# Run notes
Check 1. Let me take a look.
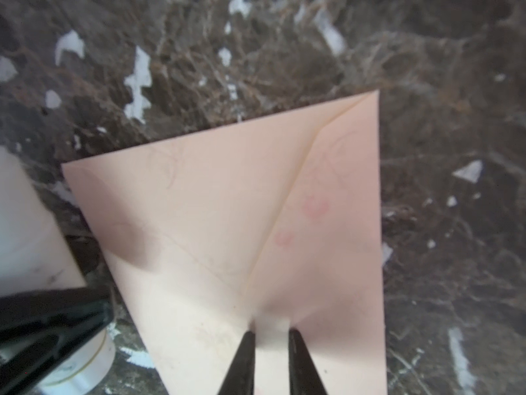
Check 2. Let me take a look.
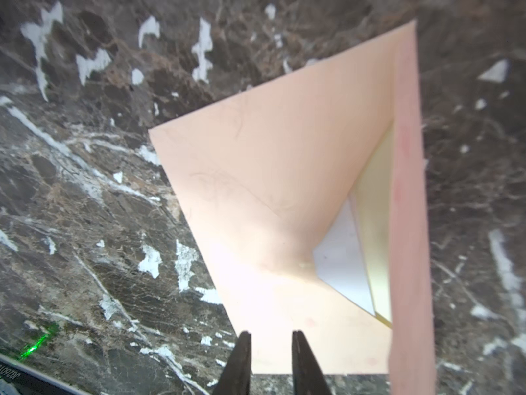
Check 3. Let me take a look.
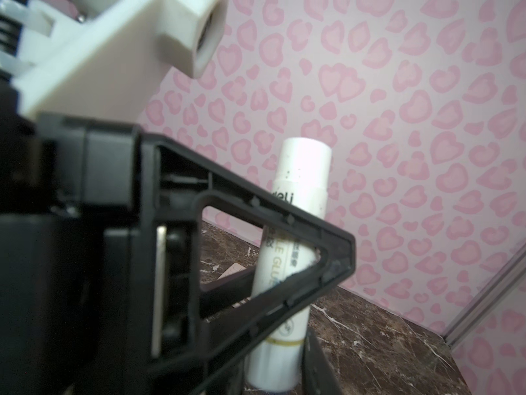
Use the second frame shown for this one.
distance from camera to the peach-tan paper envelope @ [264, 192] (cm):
10.4
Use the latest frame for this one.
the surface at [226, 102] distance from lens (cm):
65.0
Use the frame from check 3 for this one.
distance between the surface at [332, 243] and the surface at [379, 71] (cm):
60.3
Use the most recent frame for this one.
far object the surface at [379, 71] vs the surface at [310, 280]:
surface at [379, 71]
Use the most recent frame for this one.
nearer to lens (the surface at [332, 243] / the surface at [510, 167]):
surface at [332, 243]
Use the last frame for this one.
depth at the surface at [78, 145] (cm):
4.7
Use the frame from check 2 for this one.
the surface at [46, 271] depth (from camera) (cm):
17.4
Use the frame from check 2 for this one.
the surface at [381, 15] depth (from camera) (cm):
7.3
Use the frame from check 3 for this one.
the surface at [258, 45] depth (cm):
58.8
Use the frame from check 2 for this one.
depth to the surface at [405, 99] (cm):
7.9
